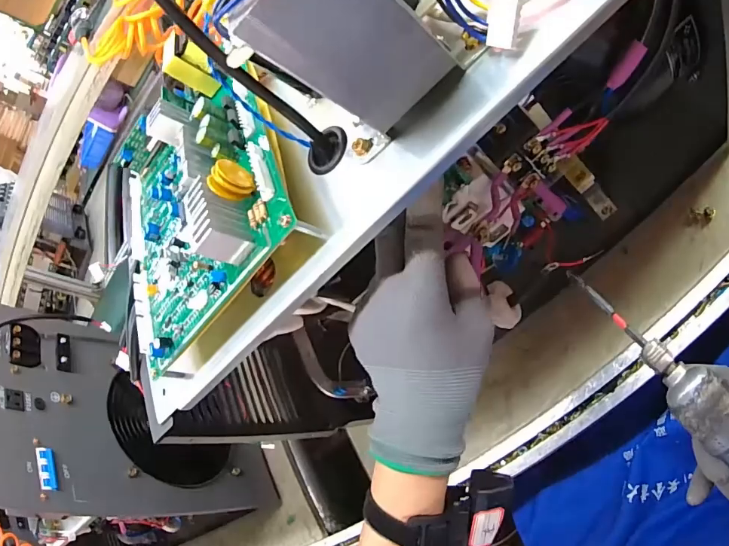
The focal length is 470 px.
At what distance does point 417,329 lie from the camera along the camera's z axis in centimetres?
24.7

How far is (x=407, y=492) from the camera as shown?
26.6 centimetres

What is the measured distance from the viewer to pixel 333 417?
0.481 meters

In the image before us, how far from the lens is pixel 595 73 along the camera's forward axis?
0.264 metres

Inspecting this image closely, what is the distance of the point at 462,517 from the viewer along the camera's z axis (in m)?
0.287

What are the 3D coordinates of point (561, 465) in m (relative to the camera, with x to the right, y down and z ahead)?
(0.237, 0.253, 0.512)

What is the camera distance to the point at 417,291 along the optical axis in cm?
24.4

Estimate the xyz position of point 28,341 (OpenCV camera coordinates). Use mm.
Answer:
(-451, 111, 498)

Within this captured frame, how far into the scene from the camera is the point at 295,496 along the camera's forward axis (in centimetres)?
63.2

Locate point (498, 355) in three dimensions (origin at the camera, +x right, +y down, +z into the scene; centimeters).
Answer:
(13.8, 9.0, 47.2)

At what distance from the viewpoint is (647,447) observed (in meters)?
0.454

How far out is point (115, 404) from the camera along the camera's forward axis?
0.547 metres
